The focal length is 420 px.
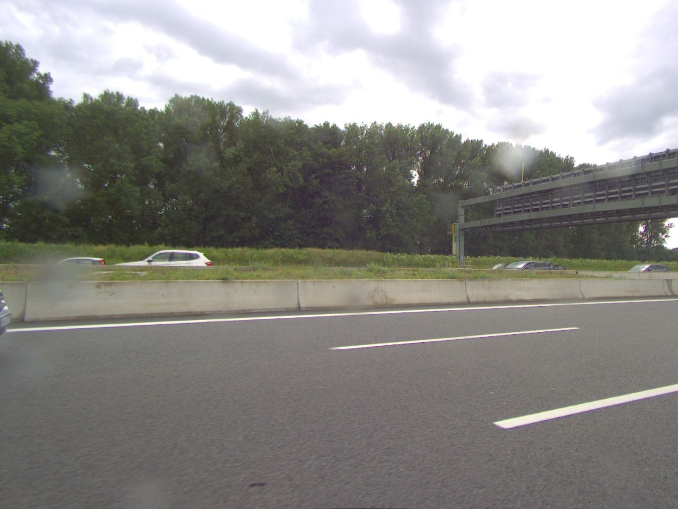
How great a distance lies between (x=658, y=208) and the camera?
3265cm

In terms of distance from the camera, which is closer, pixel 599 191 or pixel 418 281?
pixel 418 281

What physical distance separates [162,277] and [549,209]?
4151cm

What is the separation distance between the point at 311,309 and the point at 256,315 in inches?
68.9

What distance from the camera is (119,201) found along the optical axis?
66315 mm

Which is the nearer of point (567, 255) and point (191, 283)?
point (191, 283)

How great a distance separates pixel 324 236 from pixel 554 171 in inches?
1688

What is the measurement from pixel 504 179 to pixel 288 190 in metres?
39.3

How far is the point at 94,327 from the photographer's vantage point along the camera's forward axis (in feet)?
27.1

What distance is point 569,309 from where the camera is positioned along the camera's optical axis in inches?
473

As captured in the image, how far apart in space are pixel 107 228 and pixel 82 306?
67.9 metres

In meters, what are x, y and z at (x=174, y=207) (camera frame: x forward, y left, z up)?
(66.39, 25.28, 6.96)

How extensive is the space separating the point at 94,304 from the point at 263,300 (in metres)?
3.78

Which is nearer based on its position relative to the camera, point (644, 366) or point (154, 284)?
point (644, 366)

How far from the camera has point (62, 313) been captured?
9.41m

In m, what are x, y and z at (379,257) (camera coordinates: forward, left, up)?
(57.43, -5.62, -0.35)

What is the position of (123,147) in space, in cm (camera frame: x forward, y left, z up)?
(6723, 3321, 1582)

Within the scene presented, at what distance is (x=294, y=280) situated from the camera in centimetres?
1175

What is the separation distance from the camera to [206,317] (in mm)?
9583

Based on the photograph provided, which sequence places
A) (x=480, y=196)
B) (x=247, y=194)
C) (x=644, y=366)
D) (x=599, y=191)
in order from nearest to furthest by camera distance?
(x=644, y=366) → (x=599, y=191) → (x=480, y=196) → (x=247, y=194)

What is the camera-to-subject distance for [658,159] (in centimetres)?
3298

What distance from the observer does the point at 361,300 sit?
12370mm

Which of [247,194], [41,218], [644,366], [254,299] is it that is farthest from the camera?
[247,194]
